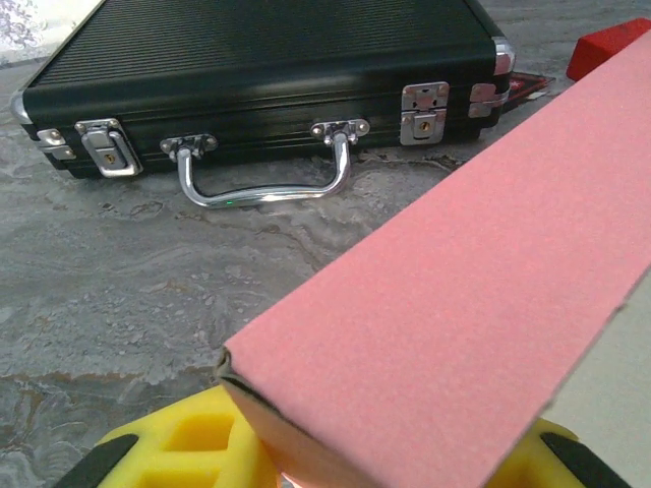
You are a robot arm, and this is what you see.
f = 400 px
If the arm is centered on the silver latch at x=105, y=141 and needs to be centered on the block at x=401, y=371, does it move right or left in the camera view? Right
As a diptych made by cutting this image in two, which panel omits the silver latch, left or right? Right
Does reaching the block at x=401, y=371 with the camera take a longer move than reaching the handle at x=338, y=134? No
If the block at x=401, y=371 were put where the handle is and the handle where the block at x=401, y=371 is, would the handle be moving toward the camera? Yes
